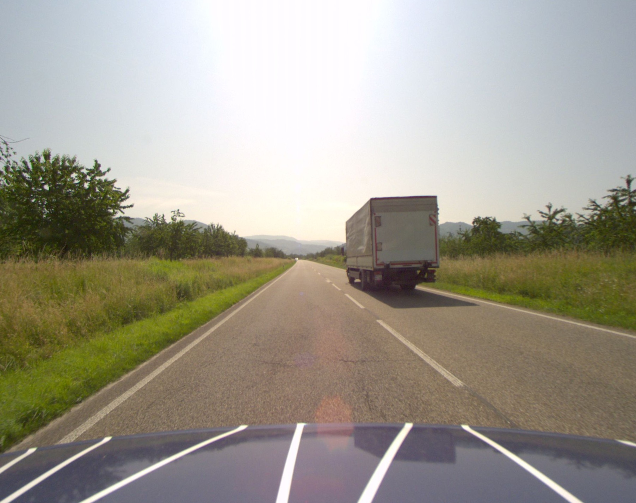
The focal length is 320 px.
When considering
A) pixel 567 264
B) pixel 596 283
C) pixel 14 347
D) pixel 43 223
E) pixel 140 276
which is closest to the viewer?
pixel 14 347

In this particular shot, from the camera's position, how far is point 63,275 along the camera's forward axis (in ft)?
27.1

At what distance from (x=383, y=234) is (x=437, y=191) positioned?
2319mm

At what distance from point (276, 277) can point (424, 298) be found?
18.1m

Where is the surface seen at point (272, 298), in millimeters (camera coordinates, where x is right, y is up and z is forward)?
(-2041, -2084, 14115)

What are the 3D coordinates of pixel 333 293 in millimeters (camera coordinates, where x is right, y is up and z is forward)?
(696, -2001, 15203)

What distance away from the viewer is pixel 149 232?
1702 inches

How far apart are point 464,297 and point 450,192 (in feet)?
13.5

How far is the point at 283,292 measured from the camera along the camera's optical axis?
643 inches

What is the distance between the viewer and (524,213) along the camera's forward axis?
2666 centimetres

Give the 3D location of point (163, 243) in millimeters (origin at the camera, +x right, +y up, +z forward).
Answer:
(-18007, 864, 36264)

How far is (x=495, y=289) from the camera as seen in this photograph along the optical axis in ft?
46.7

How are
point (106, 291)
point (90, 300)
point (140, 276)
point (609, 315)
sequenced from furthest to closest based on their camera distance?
1. point (140, 276)
2. point (106, 291)
3. point (609, 315)
4. point (90, 300)

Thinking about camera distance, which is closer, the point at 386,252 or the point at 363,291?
the point at 386,252

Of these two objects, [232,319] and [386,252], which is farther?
[386,252]

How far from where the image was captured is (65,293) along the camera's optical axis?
7880mm

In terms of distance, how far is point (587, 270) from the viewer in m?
11.9

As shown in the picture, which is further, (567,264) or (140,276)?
(567,264)

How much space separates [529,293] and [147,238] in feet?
141

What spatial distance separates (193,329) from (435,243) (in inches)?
317

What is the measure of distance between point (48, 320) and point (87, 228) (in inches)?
602

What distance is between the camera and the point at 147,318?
30.0 feet

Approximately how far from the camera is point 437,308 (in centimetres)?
1039
